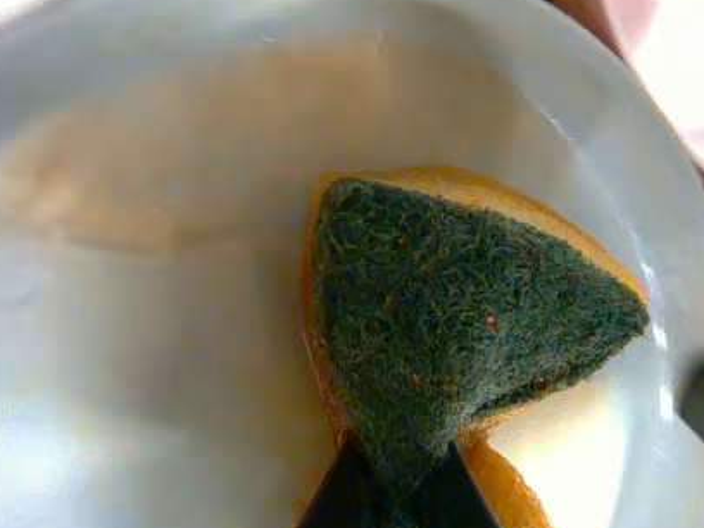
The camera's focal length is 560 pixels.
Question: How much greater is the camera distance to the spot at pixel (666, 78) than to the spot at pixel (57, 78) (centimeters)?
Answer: 6 centimetres

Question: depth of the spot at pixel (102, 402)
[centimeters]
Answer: 9 centimetres

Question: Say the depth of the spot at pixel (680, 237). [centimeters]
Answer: 13 centimetres

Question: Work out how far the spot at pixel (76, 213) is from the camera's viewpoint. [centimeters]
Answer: 8 centimetres

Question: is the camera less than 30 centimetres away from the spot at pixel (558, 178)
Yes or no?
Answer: yes

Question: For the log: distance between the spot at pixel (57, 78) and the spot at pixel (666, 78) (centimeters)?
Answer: 14 centimetres

